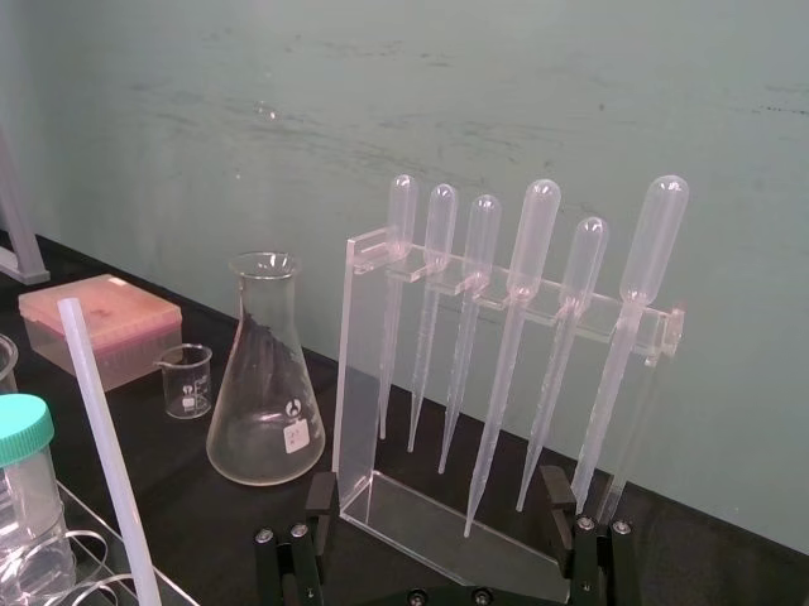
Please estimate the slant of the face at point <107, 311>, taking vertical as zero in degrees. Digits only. 88
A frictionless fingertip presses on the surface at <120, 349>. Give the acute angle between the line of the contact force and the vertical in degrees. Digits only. 87
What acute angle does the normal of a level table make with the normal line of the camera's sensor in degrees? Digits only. 67
